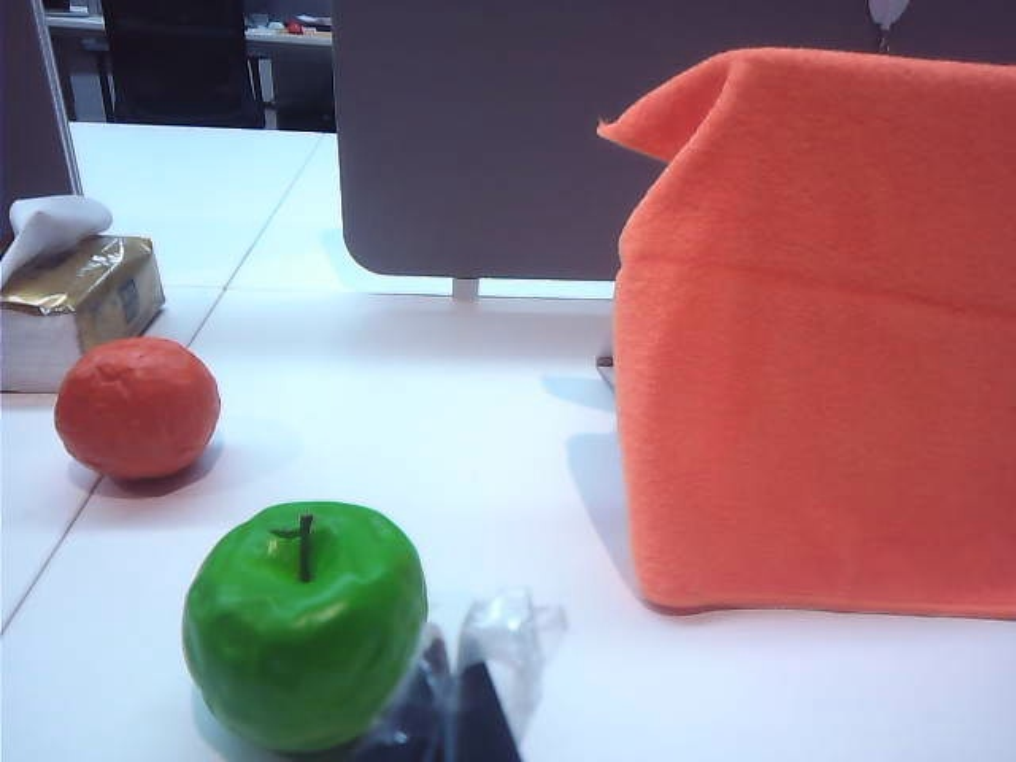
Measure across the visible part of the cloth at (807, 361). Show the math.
Physical size ≈ 24.2 cm
Edges: (807, 50), (807, 608)
Apparent size = 608 - 50 = 558 px
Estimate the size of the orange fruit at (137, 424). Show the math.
Physical size ≈ 7.0 cm
Edges: (137, 337), (137, 480)
Apparent size = 480 - 337 = 143 px
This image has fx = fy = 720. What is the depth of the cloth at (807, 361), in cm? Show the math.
Distance = focal length * physical size / apparent size = 720 * 24.2 / 558 = 31.2 cm
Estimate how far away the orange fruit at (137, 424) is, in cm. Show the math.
Distance = focal length * physical size / apparent size = 720 * 7.0 / 143 = 35.2 cm
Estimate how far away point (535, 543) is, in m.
0.356
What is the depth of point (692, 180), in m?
0.301
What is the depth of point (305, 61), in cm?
348.9
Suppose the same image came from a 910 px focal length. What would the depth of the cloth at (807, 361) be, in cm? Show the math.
Distance = focal length * physical size / apparent size = 910 * 24.2 / 558 = 39.5 cm
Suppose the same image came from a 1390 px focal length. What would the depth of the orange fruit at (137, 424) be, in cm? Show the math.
Distance = focal length * physical size / apparent size = 1390 * 7.0 / 143 = 68.0 cm
